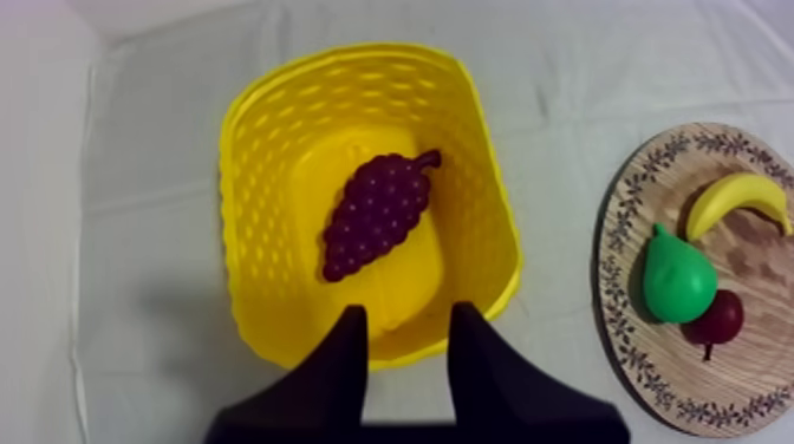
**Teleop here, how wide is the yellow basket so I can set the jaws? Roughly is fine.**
Approximately 19 centimetres.

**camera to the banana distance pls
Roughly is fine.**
Approximately 35 centimetres.

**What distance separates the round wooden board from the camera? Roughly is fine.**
Approximately 33 centimetres.

